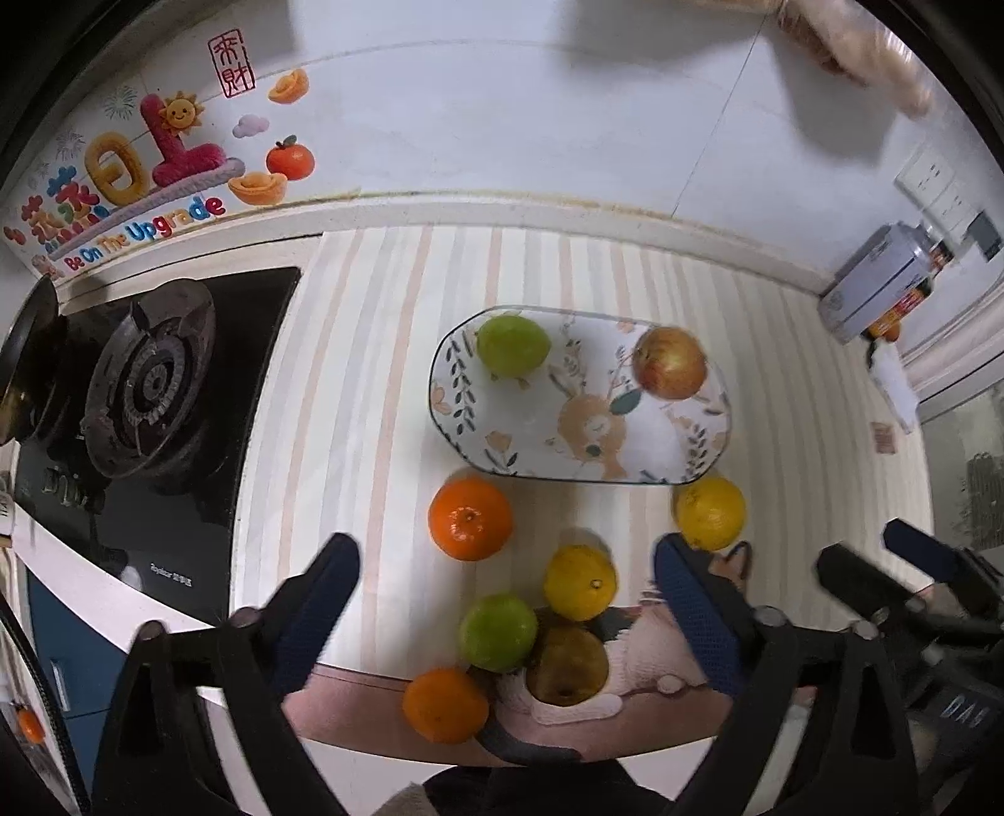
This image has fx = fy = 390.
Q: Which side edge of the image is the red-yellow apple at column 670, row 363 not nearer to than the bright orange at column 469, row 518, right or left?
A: left
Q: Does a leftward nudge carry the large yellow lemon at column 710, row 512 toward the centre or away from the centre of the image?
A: toward the centre
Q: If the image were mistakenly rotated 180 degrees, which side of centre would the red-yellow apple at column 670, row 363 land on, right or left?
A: left
